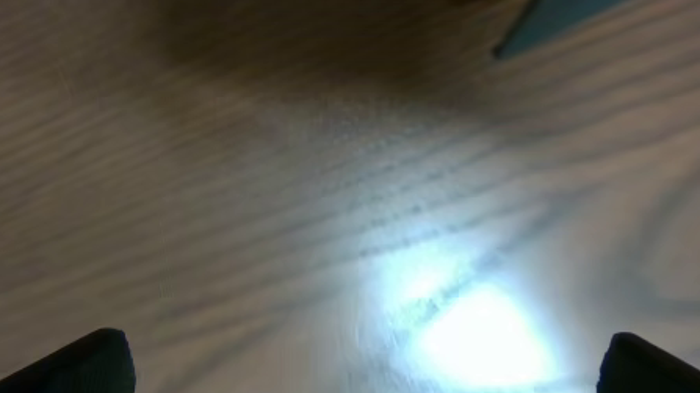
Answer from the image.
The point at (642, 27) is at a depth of 6.2 in.
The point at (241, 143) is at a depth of 6.7 in.
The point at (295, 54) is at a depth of 6.4 in.
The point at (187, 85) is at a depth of 6.5 in.
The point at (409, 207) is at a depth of 6.9 in.
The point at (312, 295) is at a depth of 7.3 in.
